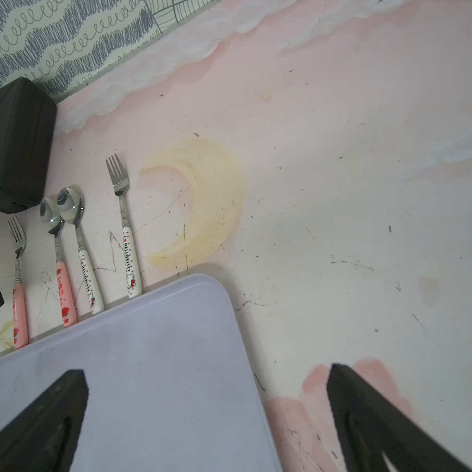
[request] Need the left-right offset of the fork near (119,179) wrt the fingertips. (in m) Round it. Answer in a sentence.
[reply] The horizontal offset in the image from the tool tip to the fork near (119,179) is 0.12 m left.
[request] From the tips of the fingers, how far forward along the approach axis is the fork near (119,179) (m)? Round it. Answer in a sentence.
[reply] The fork near (119,179) lies ahead of the gripper tips, along the gripper axis, by 0.28 m.
